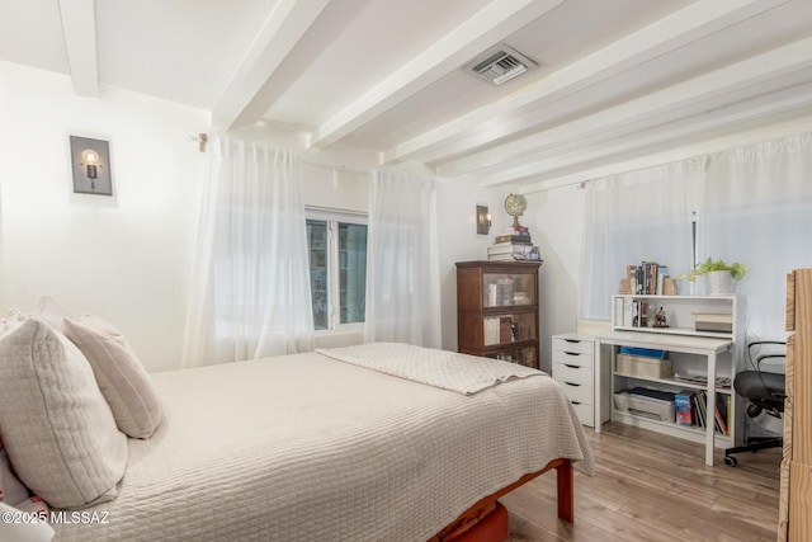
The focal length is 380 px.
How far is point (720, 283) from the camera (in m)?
2.81
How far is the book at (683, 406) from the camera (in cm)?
296.1
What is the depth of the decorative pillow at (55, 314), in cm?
159.6
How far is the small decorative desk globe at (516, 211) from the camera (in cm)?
416.8
